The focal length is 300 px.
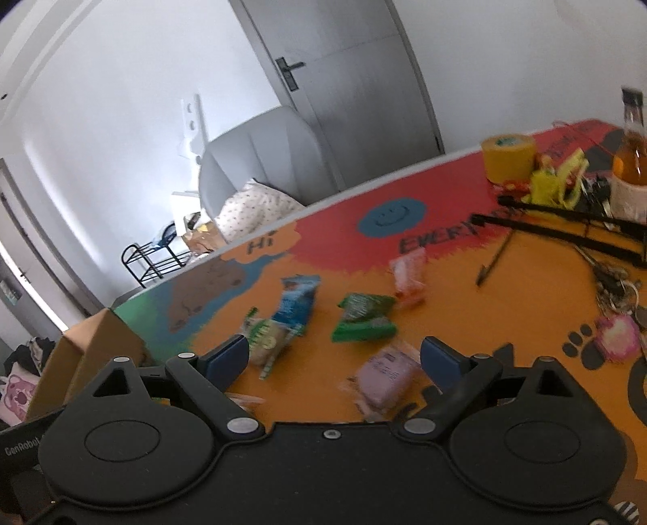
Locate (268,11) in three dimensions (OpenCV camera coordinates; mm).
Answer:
(-383, -1521, 1286)

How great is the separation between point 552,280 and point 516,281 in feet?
0.115

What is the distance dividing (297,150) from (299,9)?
3.903 feet

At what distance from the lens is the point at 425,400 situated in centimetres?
19.7

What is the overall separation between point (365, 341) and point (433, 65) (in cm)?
165.3

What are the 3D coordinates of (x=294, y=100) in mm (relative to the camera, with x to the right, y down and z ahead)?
(-234, -1018, 1649)

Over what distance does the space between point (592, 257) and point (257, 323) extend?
34.4 cm

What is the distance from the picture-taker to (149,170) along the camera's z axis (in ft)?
5.953

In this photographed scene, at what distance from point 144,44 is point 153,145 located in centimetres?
76.1

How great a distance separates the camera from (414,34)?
1.289 meters

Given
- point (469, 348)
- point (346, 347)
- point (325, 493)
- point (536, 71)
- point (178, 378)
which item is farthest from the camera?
point (536, 71)

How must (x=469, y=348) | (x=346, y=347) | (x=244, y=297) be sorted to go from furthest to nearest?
(x=244, y=297), (x=346, y=347), (x=469, y=348)

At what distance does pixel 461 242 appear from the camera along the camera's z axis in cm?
30.8

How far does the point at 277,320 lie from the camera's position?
301mm

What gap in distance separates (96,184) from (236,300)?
238.3 centimetres

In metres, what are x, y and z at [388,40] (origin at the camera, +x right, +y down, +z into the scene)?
(0.337, -1.371, 1.430)

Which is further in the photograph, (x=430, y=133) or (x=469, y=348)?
(x=430, y=133)

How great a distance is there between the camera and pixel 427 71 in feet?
4.706

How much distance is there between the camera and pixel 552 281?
0.218 metres

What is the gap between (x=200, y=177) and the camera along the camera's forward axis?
995mm

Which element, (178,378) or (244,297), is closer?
(178,378)

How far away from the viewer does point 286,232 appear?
492mm

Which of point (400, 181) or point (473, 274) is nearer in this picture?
point (473, 274)
